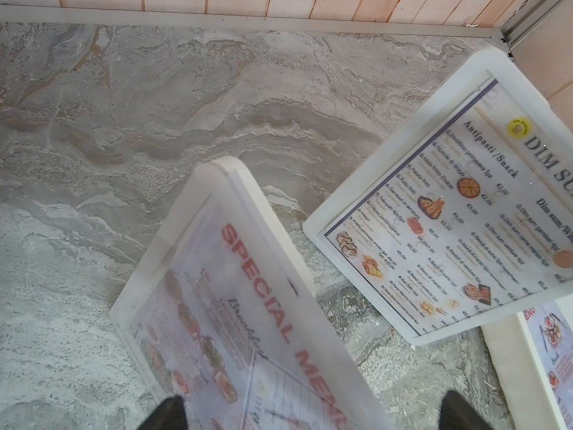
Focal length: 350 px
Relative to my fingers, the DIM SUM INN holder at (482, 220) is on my right.
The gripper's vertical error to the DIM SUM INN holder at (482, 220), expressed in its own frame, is 1.4 inches down.
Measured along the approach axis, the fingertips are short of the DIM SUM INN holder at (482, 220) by 6.4 inches.
